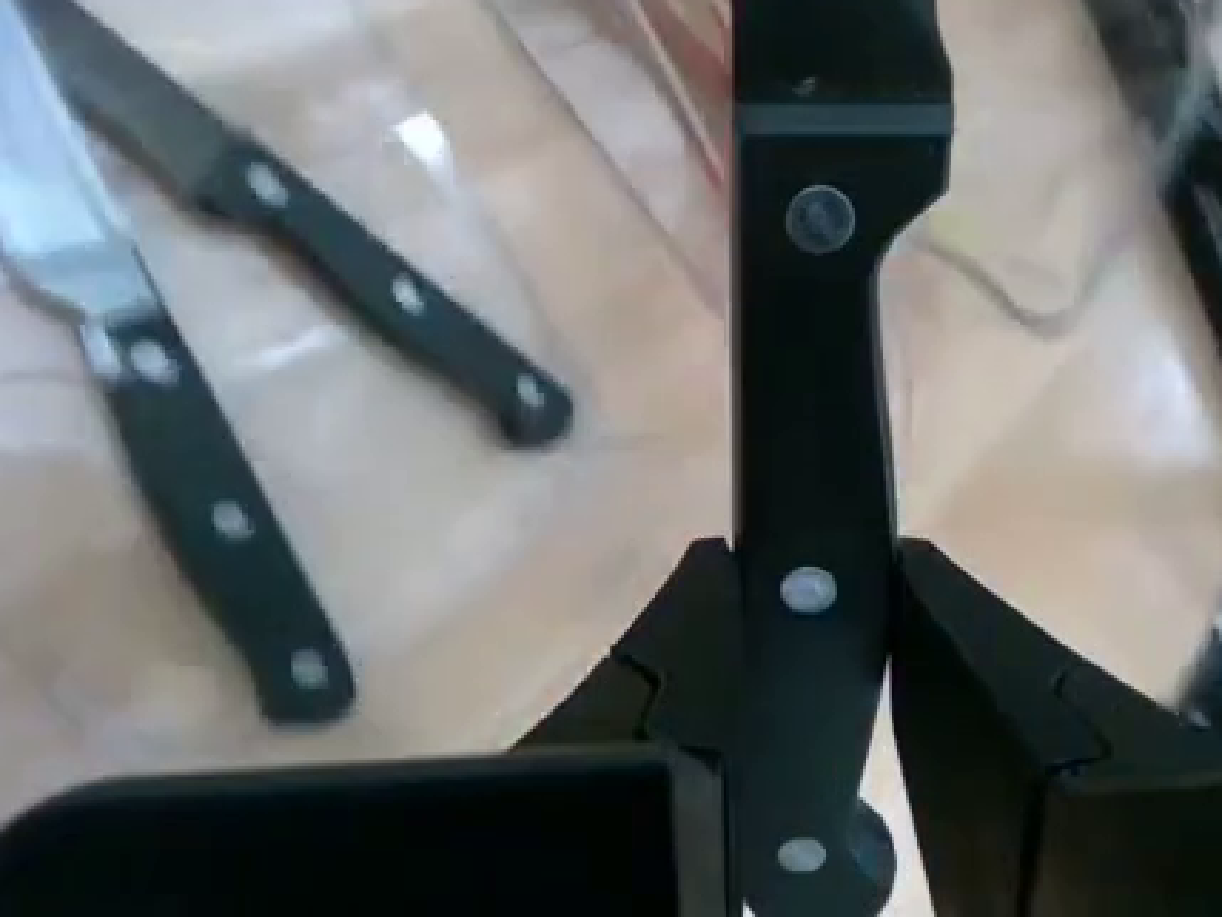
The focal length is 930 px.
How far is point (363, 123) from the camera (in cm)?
23.7
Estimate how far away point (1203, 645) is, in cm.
49.5
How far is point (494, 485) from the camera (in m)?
0.250
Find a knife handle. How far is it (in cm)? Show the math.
Position in the image: (195, 477)
Opposite edges: (114, 321), (318, 722)
Apparent span = √((318 - 114)² + (722 - 321)²) = 450 px
Physical span ≈ 9.7 cm
Distance = focal length · physical span / apparent span = 930 · 9.7 / 450 = 20.0 cm
